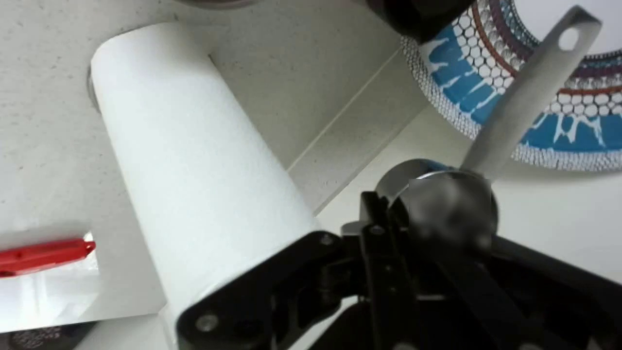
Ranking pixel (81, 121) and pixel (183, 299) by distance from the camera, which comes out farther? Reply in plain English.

Pixel (81, 121) is more distant.

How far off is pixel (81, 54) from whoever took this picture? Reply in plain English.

35.2 cm.

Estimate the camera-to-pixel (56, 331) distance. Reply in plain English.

Somewhere near 89.1 cm.

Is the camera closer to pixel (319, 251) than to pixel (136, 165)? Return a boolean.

true

